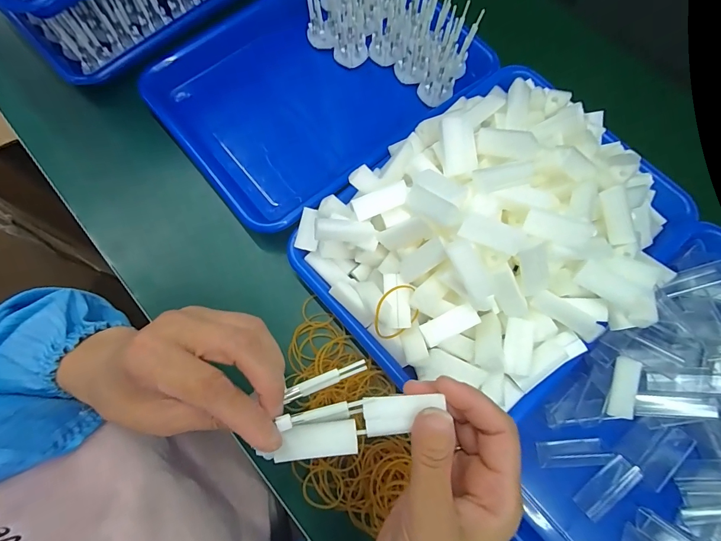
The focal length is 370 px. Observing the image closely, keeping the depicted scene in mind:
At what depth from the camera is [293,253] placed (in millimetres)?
339

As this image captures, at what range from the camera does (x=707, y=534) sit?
27.3 cm

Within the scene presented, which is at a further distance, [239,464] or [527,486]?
[239,464]

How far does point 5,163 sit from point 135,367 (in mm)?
740

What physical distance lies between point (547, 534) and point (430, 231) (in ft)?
0.85

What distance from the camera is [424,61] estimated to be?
1.343 feet

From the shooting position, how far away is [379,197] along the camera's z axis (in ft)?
0.97

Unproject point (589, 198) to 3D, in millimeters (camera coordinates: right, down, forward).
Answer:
(185, -58, 298)

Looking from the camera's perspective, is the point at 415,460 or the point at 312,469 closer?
the point at 415,460

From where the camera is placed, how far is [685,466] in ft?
0.97

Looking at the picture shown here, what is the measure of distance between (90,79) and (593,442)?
1.983ft

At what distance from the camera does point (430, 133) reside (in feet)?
1.04

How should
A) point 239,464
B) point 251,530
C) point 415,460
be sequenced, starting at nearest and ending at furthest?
point 415,460, point 251,530, point 239,464

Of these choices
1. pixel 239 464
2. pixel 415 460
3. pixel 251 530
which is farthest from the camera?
pixel 239 464

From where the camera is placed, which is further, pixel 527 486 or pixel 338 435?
pixel 527 486

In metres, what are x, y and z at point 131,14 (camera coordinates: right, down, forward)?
(-0.272, -0.304, 0.438)

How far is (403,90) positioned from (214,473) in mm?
433

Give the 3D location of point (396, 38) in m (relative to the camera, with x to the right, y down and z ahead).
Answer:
(0.041, -0.261, 0.415)

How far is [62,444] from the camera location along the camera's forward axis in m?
0.21

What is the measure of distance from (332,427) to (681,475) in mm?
295

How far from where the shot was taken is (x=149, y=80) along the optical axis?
39.6 cm

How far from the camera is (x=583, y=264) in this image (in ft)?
0.92

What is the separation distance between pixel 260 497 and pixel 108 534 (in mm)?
138
